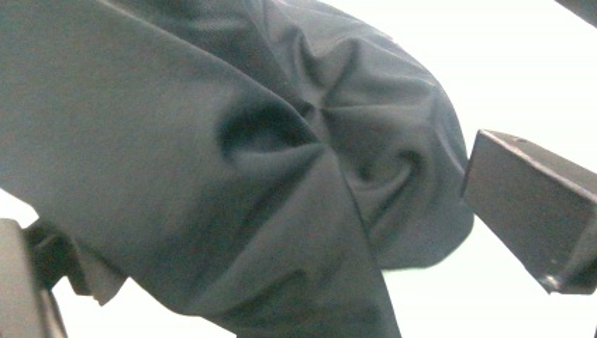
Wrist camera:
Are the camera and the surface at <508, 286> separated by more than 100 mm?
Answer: yes
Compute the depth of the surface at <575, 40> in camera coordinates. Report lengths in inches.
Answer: 12.9 in
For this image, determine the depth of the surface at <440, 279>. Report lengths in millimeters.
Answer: 217 mm
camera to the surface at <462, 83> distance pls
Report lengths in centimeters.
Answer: 27.9 cm
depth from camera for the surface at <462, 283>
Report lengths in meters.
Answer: 0.219 m
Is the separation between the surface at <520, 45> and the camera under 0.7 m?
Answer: yes
